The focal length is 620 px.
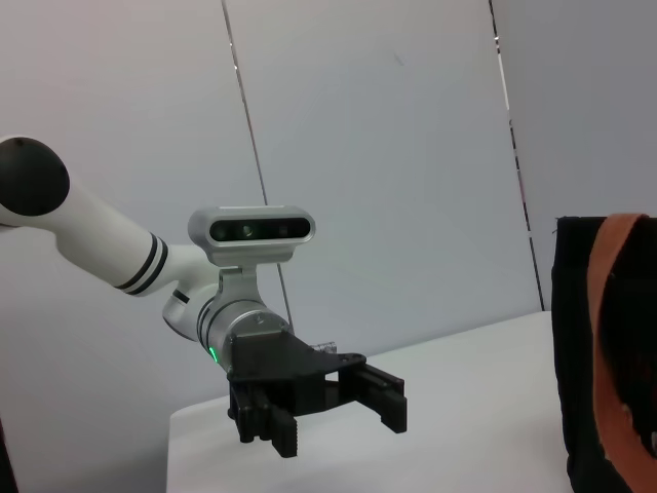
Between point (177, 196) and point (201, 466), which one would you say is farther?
point (177, 196)

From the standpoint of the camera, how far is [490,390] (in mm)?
741

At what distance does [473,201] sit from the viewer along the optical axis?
36.75 inches

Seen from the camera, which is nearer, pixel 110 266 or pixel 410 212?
pixel 110 266

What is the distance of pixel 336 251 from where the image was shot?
2.999 feet

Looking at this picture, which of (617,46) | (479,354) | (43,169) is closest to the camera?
(43,169)

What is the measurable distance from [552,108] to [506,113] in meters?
0.108

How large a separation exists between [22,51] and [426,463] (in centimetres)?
72.2

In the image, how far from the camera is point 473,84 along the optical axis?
3.005 ft

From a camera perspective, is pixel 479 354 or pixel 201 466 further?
pixel 479 354

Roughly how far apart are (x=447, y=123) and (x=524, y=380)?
386mm

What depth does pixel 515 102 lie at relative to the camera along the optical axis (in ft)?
2.955

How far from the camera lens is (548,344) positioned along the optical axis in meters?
0.853

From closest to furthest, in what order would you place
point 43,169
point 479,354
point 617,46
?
point 43,169 → point 617,46 → point 479,354

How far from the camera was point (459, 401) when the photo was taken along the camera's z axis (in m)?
0.732

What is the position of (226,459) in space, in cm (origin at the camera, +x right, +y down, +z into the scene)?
(-12.4, 24.1, 71.1)

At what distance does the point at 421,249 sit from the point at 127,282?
1.575ft

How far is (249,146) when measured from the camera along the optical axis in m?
0.884

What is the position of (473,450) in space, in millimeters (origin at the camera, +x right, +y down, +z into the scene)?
(136, 199, 615)

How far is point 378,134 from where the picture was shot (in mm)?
910

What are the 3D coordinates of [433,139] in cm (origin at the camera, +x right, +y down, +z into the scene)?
(14.5, -16.1, 91.9)

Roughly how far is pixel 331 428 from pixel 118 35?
58.8cm

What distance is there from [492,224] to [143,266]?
0.554 meters
